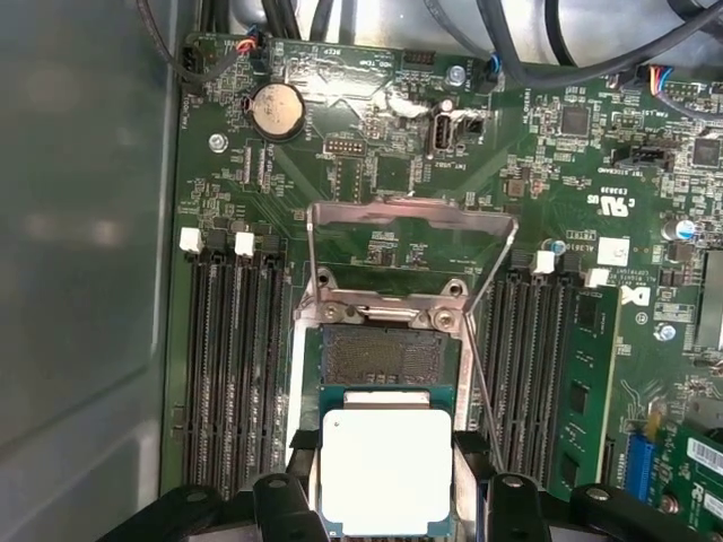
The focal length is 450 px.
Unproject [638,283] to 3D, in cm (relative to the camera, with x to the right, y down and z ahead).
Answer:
(12.0, 0.3, 19.2)

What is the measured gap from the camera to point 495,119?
0.611ft

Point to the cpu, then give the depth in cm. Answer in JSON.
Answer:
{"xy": [386, 469], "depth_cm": 14.1}

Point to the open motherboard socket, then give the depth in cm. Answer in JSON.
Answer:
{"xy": [390, 352], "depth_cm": 18.6}

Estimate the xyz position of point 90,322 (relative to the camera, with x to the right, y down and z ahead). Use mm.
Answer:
(-82, 14, 135)

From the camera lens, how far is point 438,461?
142 millimetres

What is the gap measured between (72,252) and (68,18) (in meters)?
0.060

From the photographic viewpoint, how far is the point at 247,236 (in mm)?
168

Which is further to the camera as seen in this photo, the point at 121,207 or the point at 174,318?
the point at 174,318

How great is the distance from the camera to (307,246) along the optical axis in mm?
186

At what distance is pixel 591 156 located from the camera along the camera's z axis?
7.40 inches

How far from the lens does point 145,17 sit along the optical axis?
0.144 metres

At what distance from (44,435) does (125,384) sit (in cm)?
4.4

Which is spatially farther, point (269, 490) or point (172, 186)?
point (172, 186)

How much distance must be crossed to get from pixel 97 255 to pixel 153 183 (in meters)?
0.045

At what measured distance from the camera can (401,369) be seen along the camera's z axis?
0.187 meters

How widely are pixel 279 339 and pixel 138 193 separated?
78 mm

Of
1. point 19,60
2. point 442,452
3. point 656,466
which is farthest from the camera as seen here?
point 656,466

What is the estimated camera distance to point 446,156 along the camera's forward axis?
0.611 feet
